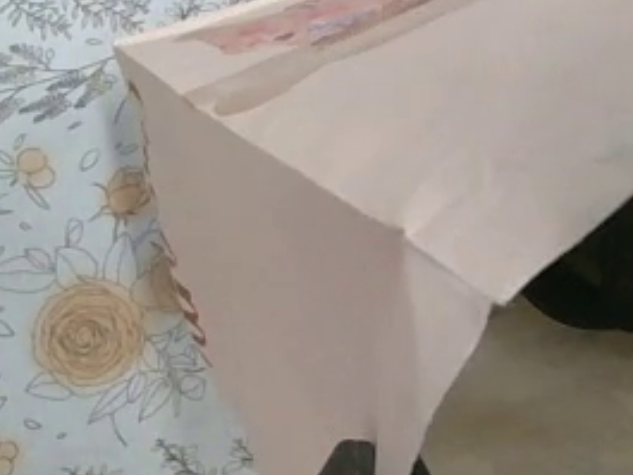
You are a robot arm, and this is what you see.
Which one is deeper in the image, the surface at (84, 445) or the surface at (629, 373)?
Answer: The surface at (84, 445).
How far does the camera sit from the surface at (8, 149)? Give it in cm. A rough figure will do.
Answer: Approximately 40 centimetres.
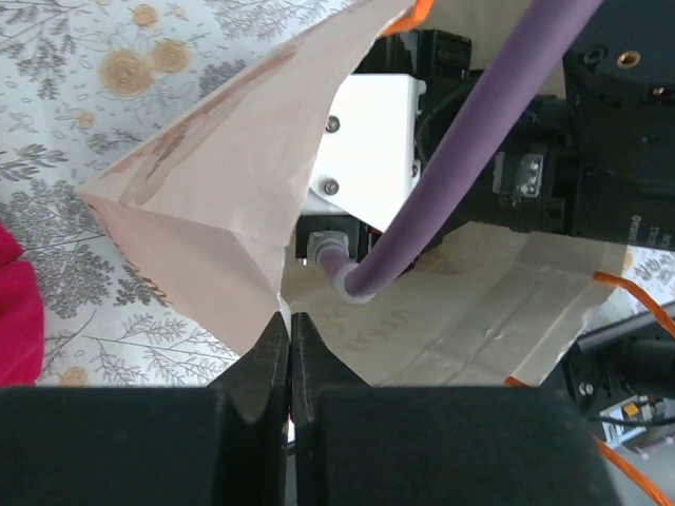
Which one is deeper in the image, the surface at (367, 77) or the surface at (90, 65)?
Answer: The surface at (90, 65).
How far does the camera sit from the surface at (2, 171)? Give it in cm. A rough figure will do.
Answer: Approximately 32 centimetres.
